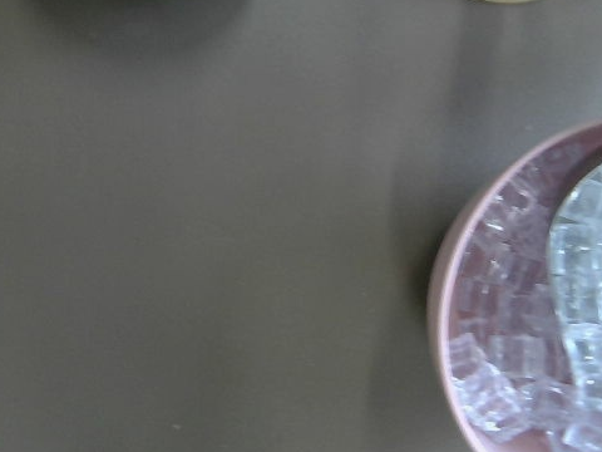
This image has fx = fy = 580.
Find an ice bowl. Give the pixel, then the depth in inches. [457, 339], 13 inches
How far is the point at [272, 192] from me, looking through this camera? No need to be exact. approximately 14 inches
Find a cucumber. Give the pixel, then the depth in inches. The camera can't see the cucumber from here.
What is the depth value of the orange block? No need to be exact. This photo doesn't show any orange block.
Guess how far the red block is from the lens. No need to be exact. This photo doesn't show any red block.
